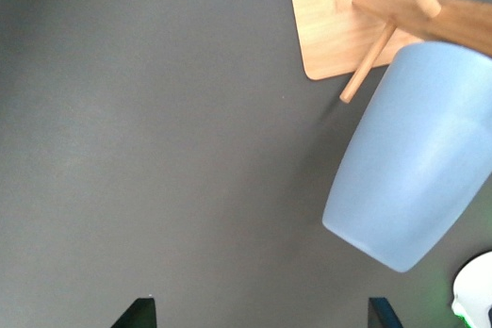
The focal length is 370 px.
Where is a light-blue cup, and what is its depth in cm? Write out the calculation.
Location: (448, 109)
Edges: (358, 247), (482, 55)
Apparent size = √((482 - 358)² + (247 - 55)²) = 229 px
True size ≈ 10.9 cm
Distance from the camera = focal length · true size / apparent size = 370 · 10.9 / 229 = 17.6 cm
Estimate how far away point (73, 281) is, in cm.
62.6
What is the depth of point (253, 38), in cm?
44.2
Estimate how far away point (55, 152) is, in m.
0.505
